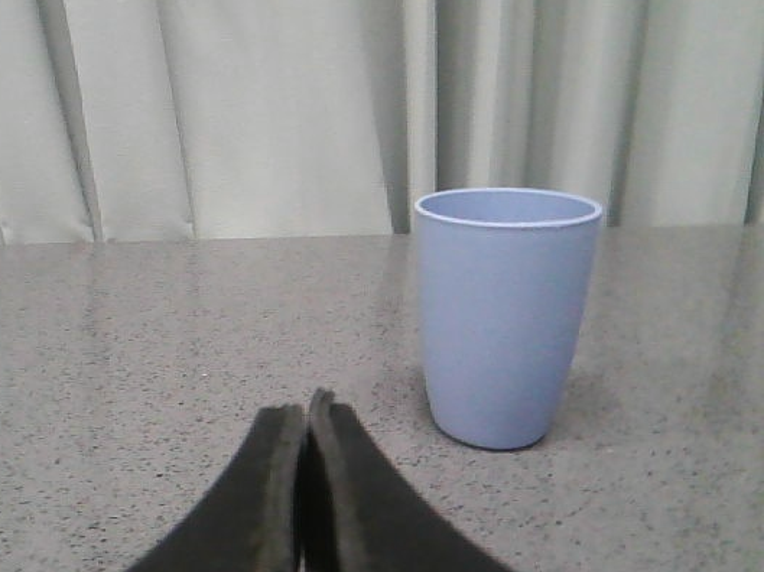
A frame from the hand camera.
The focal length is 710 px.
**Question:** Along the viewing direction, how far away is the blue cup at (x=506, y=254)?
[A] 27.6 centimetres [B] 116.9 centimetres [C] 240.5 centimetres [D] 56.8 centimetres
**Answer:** [A]

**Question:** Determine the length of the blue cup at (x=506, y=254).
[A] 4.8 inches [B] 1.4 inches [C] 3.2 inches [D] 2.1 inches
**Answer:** [A]

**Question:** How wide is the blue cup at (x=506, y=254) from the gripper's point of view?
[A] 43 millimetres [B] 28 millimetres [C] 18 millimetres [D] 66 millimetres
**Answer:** [D]

